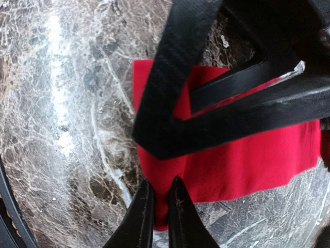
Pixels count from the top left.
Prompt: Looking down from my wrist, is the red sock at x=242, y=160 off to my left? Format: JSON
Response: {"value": false}

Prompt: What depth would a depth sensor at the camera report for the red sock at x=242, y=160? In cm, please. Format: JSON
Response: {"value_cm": 10.1}

